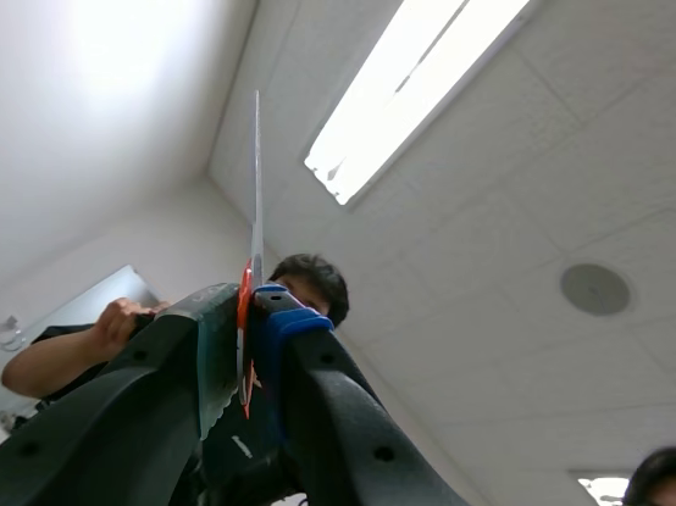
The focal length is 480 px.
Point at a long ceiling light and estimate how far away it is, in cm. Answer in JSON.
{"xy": [433, 48], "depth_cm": 130.1}
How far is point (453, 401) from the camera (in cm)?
234.5
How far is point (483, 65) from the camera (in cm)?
124.7
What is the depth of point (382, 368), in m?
2.603
